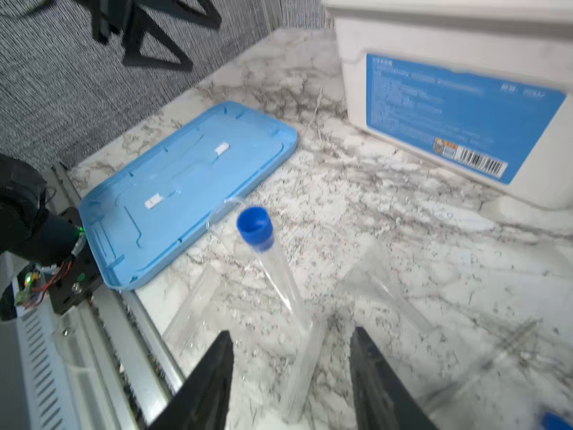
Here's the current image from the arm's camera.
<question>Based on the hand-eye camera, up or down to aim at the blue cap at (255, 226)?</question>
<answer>Up</answer>
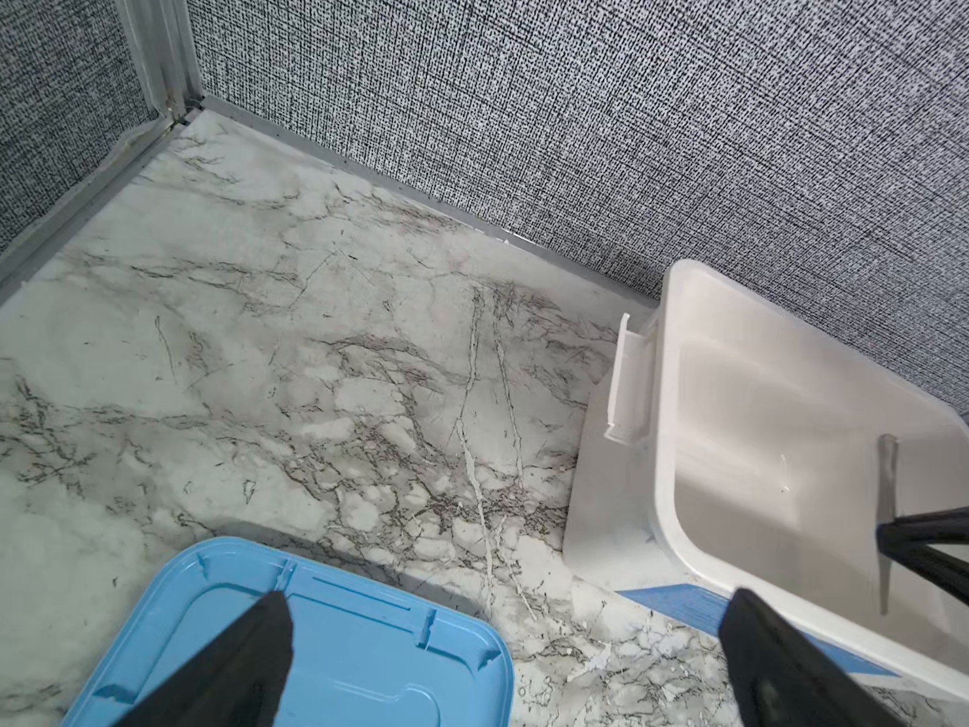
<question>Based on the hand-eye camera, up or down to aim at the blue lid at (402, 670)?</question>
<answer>Down</answer>
